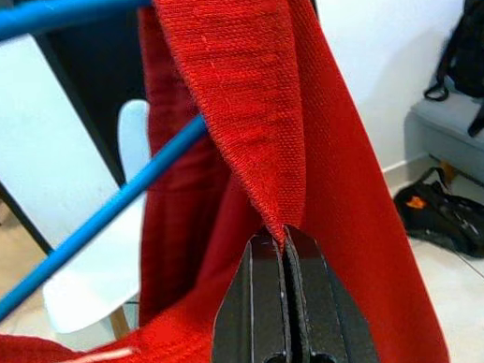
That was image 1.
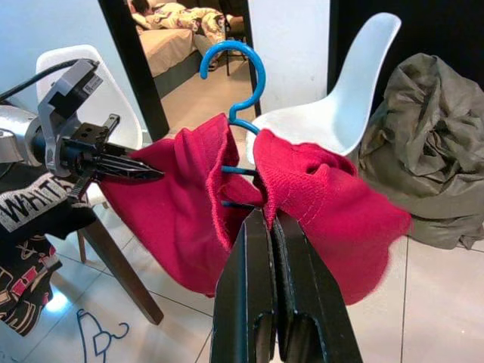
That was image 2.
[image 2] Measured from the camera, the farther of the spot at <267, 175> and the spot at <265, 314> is the spot at <267, 175>.
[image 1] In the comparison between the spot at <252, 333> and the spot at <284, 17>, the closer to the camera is the spot at <252, 333>.
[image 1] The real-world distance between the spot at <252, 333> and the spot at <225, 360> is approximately 0.7 cm.
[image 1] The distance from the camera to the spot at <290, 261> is 8.7 cm.
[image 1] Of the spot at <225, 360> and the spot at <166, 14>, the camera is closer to the spot at <225, 360>.
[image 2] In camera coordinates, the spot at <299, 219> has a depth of 11.4 cm.
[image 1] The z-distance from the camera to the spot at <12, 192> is 114.3 cm.
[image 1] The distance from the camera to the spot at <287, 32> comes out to 10.3 cm.
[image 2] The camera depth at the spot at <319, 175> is 12.2 cm.
